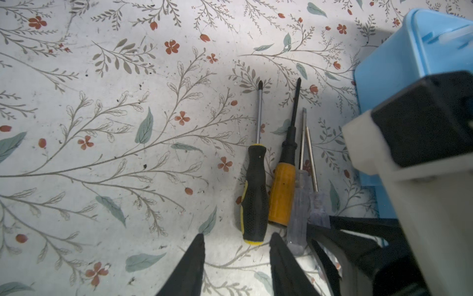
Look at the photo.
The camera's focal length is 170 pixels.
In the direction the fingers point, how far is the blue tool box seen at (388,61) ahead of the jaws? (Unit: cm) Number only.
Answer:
13.2
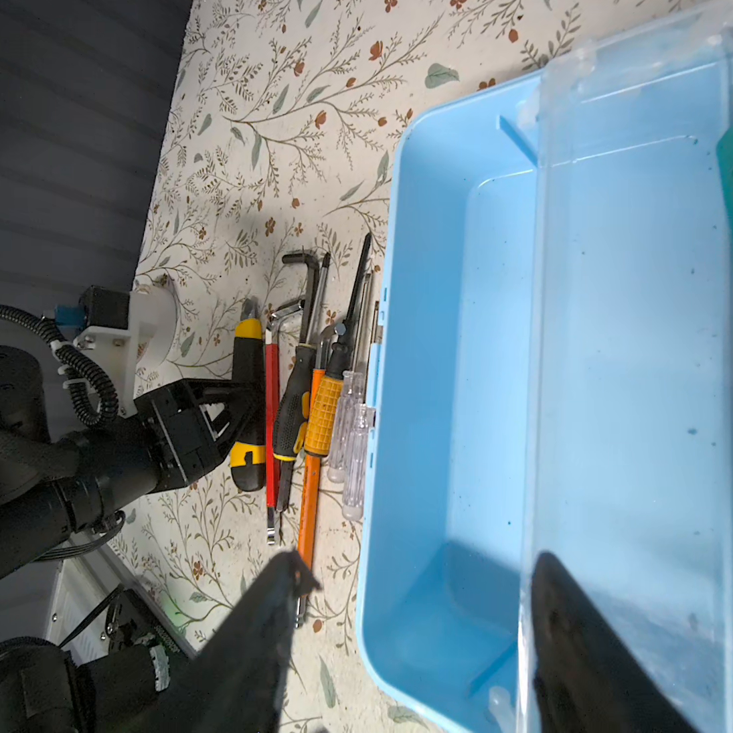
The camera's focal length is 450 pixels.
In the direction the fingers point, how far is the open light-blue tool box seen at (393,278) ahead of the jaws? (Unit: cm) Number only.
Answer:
16.0
